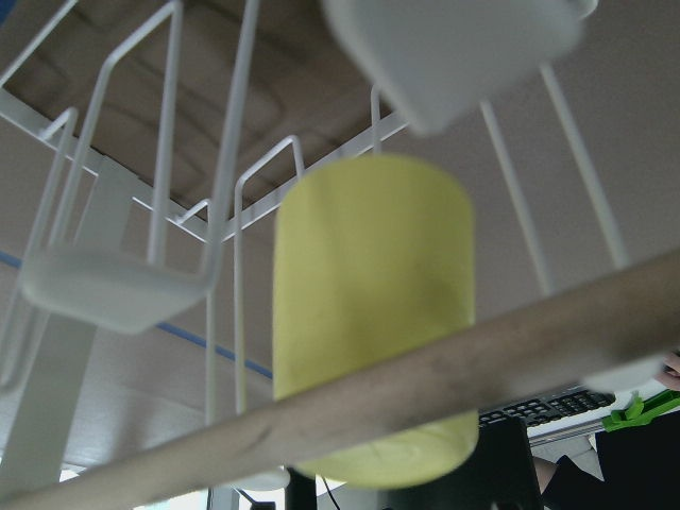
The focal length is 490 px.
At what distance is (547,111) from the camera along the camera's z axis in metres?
0.248

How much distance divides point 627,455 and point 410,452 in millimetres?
1061

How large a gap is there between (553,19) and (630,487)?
3.760 ft

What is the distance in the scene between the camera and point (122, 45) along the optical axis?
7.99 inches

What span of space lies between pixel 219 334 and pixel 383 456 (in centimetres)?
28.9

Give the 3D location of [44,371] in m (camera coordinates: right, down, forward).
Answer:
(-0.111, 0.044, 0.183)

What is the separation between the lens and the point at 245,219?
28.6 centimetres

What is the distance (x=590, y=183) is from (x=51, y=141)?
0.285 m

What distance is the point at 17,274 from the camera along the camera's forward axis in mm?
325

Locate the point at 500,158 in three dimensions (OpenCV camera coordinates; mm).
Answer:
(86, -51, 266)

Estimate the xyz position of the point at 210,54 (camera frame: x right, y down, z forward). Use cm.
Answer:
(-5.7, -8.7, 21.4)

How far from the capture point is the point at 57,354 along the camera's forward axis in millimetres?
189

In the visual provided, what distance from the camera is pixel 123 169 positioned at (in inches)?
10.22

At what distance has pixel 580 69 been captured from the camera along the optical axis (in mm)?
231

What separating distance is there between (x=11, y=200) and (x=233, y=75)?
0.154 meters

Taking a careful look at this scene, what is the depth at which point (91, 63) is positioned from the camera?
214 millimetres

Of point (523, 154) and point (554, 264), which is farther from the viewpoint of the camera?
point (554, 264)

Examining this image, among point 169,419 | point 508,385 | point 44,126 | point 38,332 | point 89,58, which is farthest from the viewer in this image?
point 169,419

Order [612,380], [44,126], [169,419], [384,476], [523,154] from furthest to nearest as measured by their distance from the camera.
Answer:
[169,419], [523,154], [44,126], [384,476], [612,380]

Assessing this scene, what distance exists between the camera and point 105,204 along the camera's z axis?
240mm

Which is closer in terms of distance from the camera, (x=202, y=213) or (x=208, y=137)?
(x=208, y=137)

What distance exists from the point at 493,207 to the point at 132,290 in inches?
10.14
